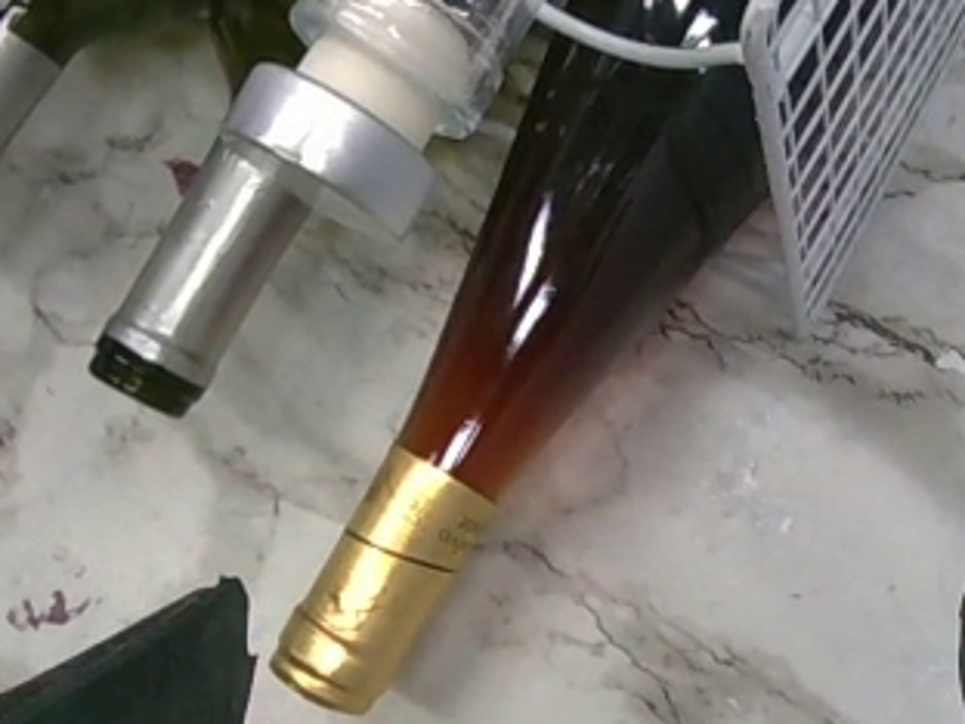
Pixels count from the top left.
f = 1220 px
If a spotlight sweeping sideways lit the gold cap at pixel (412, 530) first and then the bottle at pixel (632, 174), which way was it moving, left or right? Right.
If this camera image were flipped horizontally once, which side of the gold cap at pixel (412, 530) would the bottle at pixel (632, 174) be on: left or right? Left.
